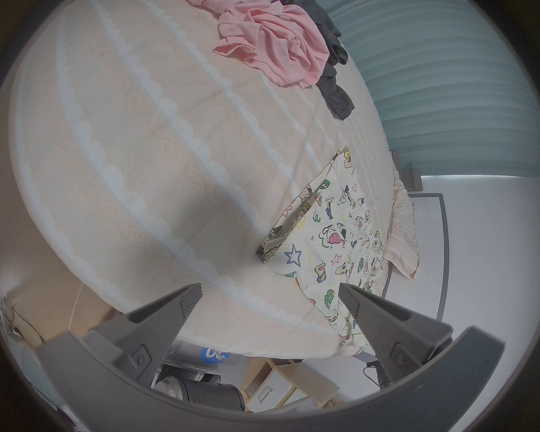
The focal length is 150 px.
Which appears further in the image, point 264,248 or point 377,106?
point 377,106

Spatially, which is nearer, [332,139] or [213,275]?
[213,275]

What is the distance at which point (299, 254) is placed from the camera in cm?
16.7

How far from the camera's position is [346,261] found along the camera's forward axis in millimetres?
257

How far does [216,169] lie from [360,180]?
0.403 m

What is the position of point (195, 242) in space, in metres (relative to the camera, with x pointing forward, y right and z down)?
(0.126, -0.069, 0.025)

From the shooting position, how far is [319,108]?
0.831 feet

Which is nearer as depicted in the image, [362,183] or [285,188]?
[285,188]

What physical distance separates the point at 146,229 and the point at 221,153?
0.101 metres

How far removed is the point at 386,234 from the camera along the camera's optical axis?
2.154ft

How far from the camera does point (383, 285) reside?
769mm

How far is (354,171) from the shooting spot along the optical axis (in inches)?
12.74

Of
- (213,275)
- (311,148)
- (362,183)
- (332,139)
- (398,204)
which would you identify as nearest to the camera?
(213,275)

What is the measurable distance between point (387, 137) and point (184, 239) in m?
1.796

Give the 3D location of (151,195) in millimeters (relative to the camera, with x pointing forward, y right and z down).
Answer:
(102, -100, -18)

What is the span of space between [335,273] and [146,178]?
32.7 cm

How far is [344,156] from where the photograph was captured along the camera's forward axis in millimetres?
284

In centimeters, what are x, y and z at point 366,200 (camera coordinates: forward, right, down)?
(41.3, 31.3, -4.9)

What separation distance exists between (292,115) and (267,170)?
11.7cm

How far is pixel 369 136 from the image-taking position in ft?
1.629

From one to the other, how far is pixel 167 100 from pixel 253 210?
15.0 cm

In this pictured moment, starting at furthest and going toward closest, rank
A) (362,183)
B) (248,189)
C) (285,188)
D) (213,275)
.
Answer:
1. (362,183)
2. (285,188)
3. (248,189)
4. (213,275)

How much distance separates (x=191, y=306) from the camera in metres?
0.079
